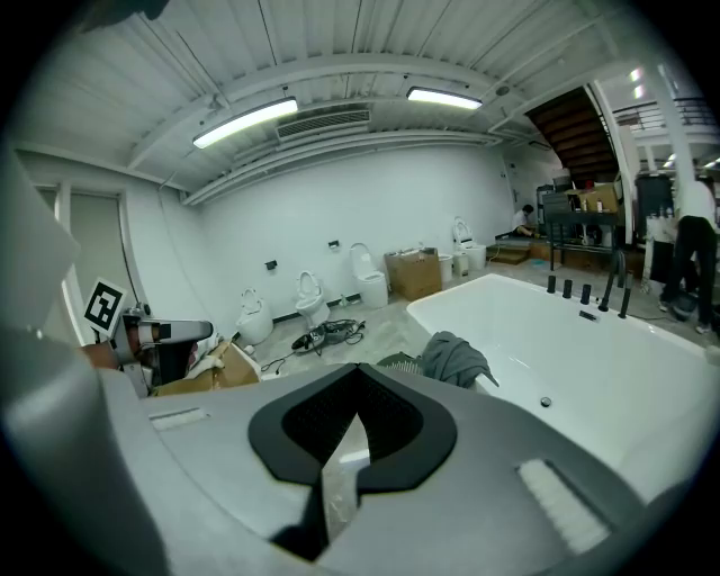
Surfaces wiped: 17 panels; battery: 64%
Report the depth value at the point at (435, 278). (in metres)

2.31

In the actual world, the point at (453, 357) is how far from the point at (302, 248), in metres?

2.71

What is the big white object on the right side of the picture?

It is a white bathtub.

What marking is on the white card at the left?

A black and white square code pattern

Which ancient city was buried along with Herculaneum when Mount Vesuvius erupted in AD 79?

Pompeii was buried in that eruption.

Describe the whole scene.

This is a fisheye view of a large indoor space with white walls and long ceiling lights. Several toilets stand along the back wall, a white bathtub is on the right, and part of a grey gripper fills the foreground. Two people can be seen in the background on the right.

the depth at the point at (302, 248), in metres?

2.72

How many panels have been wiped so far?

17 panels

